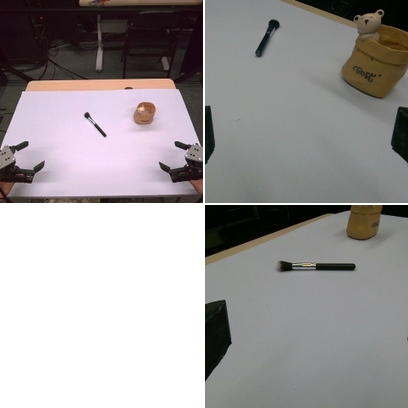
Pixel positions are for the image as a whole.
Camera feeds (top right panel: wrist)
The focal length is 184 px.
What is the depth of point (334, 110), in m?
0.244
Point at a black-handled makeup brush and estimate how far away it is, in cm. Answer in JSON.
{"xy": [268, 33], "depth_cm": 38.4}
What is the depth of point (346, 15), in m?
1.993
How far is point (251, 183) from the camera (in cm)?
17.0
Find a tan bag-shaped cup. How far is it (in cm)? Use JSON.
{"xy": [382, 59], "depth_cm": 22.7}
